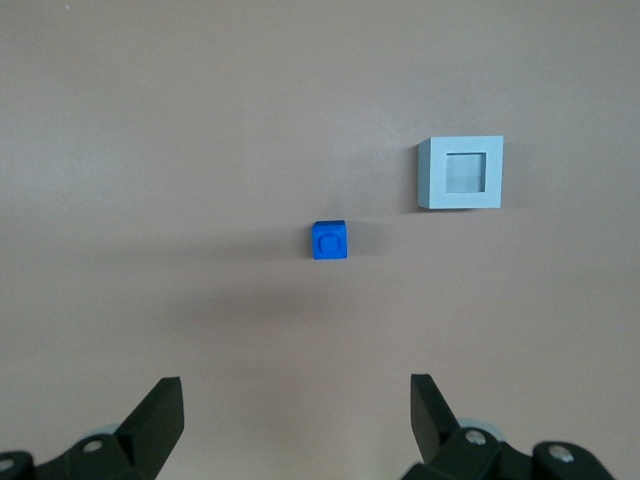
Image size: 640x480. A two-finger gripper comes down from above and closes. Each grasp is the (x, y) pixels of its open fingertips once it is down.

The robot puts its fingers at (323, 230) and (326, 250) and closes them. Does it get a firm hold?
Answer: No

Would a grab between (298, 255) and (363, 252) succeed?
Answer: Yes

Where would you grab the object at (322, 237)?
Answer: [[306, 241], [353, 239]]

